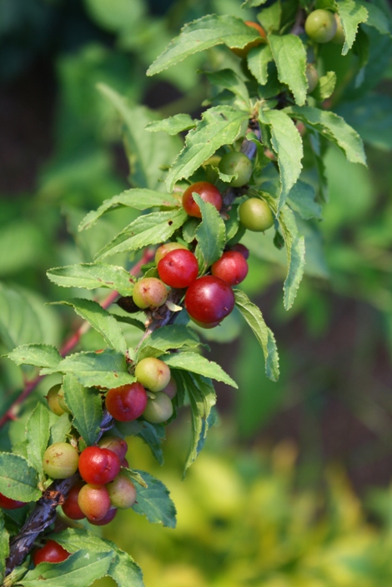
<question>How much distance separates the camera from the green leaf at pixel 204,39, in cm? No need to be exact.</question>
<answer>28</answer>
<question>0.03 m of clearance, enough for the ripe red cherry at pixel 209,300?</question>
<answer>yes</answer>
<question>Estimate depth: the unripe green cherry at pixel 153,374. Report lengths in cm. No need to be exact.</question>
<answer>25</answer>
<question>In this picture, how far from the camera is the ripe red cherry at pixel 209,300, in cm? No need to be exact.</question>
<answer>26</answer>
